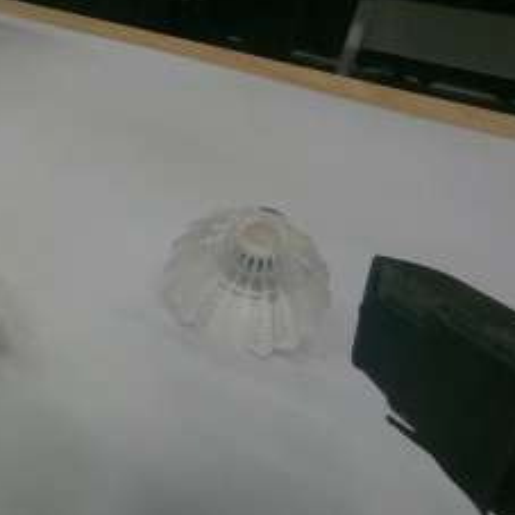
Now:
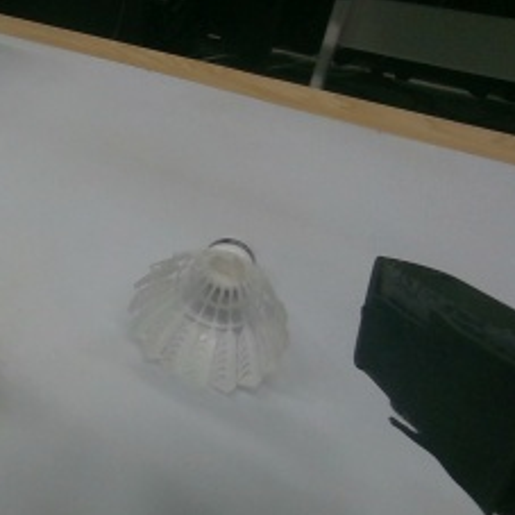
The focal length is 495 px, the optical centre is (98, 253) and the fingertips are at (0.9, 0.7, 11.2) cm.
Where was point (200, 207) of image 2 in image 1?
[233, 179]
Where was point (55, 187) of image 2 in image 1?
[85, 159]
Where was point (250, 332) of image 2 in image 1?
[286, 298]
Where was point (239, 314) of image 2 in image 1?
[274, 281]
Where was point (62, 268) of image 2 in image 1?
[94, 234]
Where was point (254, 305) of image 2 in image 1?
[290, 271]
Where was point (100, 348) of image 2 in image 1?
[134, 310]
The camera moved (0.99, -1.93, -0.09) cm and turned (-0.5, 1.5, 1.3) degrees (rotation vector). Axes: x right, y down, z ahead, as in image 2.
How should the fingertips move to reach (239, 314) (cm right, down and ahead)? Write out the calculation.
In image 1: (274, 281)
Lens distortion: small
Without the rotation = (274, 281) rotated by (0.5, -1.5, -1.3) degrees = (260, 273)
Parallax in y = 273 - 314 = -41 px
Pixels from centre = 273 - 253 = 20 px
Depth = (focal length * move down - pixels from centre * move ahead) / parallax = (495 * (-1.93) - 20 * (-0.09)) / (-41) = (-955.35 - (-1.8)) / (-41) = -953.55 / (-41) = 23.3 cm
Right of the camera = (x - centre x) * depth / focal length = (239 - 98) * 23.3 / 495 = 6.6 cm
Down from the camera = (y - centre y) * depth / focal length = (314 - 253) * 23.3 / 495 = 2.9 cm
From the fingertips = (right, down, depth) - fingertips = (6.6, 2.9, 23.3) - (0.9, 0.7, 11.2) = (5.7, 2.2, 12.1) cm
Is that point where the fingertips would close? no
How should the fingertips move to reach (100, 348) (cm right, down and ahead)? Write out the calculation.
In image 1: (134, 310)
Lens distortion: small
Without the rotation = (134, 310) rotated by (0.5, -1.5, -1.3) degrees = (122, 305)
Parallax in y = 305 - 348 = -43 px
Pixels from centre = 305 - 253 = 52 px
Depth = (focal length * move down - pixels from centre * move ahead) / parallax = (495 * (-1.93) - 52 * (-0.09)) / (-43) = (-955.35 - (-4.68)) / (-43) = -950.67 / (-43) = 22.1 cm
Right of the camera = (x - centre x) * depth / focal length = (100 - 98) * 22.1 / 495 = 0.1 cm
Down from the camera = (y - centre y) * depth / focal length = (348 - 253) * 22.1 / 495 = 4.2 cm
From the fingertips = (right, down, depth) - fingertips = (0.1, 4.2, 22.1) - (0.9, 0.7, 11.2) = (-0.8, 3.5, 10.9) cm
Is that point where the fingertips would close? no
